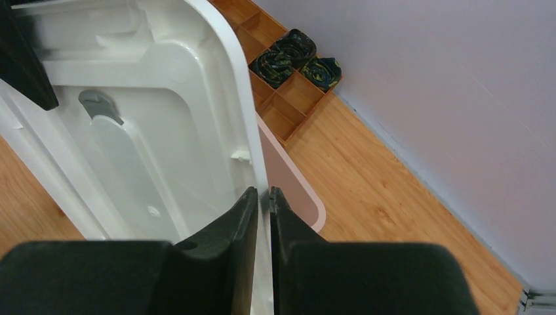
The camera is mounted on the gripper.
Prompt: A stop to keep the grey latch at pixel (97,103) from being shoved away by the gripper should go on which side of the grey latch at pixel (97,103), left or right, in the camera's view?
Response: left

Prompt: If this photo were flipped upside down, would the grey latch at pixel (97,103) appear below the white lid at pixel (143,160)?
Response: yes

Prompt: In the camera's view, which way, right or left, should the white lid at pixel (143,160) be pushed to move it toward the gripper?
Response: right

Prompt: If the image were rotated a full 360 degrees, which side would the grey latch at pixel (97,103) be on, left or right?
Response: left

